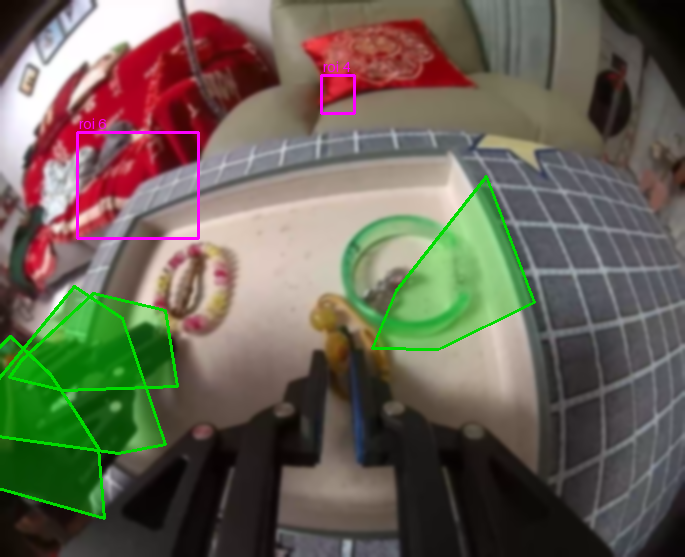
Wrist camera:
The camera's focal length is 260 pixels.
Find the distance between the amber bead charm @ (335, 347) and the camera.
12.6 cm
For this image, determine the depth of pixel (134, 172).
66.3 cm
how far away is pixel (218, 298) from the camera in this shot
15.9 cm
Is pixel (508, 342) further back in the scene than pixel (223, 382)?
no
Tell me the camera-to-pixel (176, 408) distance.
13.4 cm
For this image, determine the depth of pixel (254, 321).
15.4 cm
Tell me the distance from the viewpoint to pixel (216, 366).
14.4 cm
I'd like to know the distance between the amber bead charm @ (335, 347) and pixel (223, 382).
7.2 cm
